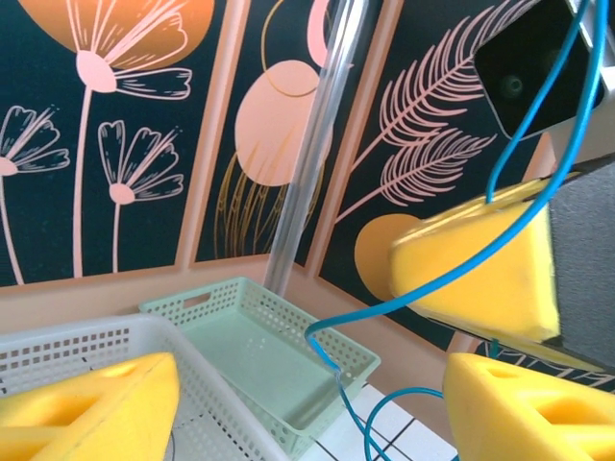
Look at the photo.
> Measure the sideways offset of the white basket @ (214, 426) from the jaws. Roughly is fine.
4 inches to the left, roughly.
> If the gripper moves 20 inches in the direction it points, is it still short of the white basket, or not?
no
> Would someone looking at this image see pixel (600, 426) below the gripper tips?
Yes.
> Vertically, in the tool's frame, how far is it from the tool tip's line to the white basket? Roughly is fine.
Target offset 13 inches down.
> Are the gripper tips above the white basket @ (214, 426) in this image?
Yes.
